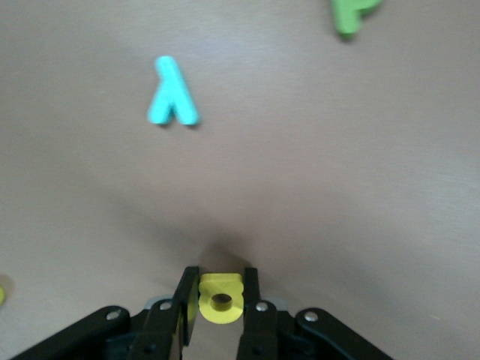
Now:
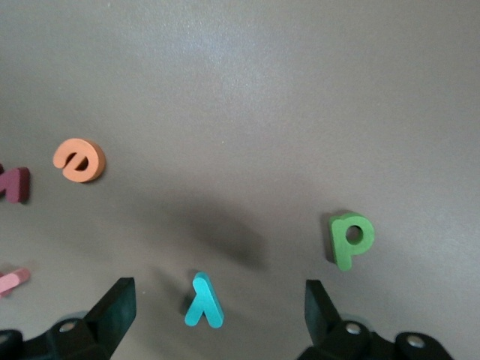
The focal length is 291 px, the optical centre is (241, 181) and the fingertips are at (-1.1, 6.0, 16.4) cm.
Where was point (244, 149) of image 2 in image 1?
out of view
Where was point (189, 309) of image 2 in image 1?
[152, 99]
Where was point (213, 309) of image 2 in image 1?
[181, 99]
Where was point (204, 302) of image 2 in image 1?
[169, 88]
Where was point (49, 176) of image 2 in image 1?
out of view
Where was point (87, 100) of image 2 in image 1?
out of view
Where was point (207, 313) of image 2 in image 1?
[174, 105]
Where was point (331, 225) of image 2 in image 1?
out of view
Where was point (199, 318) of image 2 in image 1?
[165, 112]
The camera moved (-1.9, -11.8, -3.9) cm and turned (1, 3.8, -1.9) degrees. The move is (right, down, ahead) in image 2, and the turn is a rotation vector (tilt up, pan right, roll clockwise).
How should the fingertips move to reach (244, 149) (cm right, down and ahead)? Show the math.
Match in image 1: out of view, so can't triangulate
Depth by eye ≈ 17.3 cm
Right of the camera = (x - centre x) × depth / focal length = (244 - 241) × 17.3 / 291 = 0.2 cm
Down from the camera = (y - centre y) × depth / focal length = (149 - 181) × 17.3 / 291 = -1.9 cm
From the fingertips = (right, down, depth) - fingertips = (0.2, -1.9, 17.3) - (-1.1, 6.0, 16.4) = (1.3, -7.9, 0.9) cm
Would the fingertips close on that exact spot? no
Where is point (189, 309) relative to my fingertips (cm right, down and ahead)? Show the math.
Match in image 1: (152, 99)
Lens distortion: small
Without the rotation = (152, 99) rotated by (-1, -3.8, 1.9) degrees = (134, 99)
Parallax in y = 99 - 309 = -210 px
Pixels from centre = 99 - 181 = -82 px
Depth = (focal length × move down - pixels from centre × move ahead) / parallax = (291 × (-11.8) - (-82) × (-3.9)) / (-210) = (-3433.8 - 319.8) / (-210) = -3753.6 / (-210) = 17.9 cm
Right of the camera = (x - centre x) × depth / focal length = (189 - 241) × 17.9 / 291 = -3.2 cm
Down from the camera = (y - centre y) × depth / focal length = (309 - 181) × 17.9 / 291 = 7.9 cm
From the fingertips = (right, down, depth) - fingertips = (-3.2, 7.9, 17.9) - (-1.1, 6.0, 16.4) = (-2.1, 1.9, 1.5) cm
Would the fingertips close on that exact spot? no
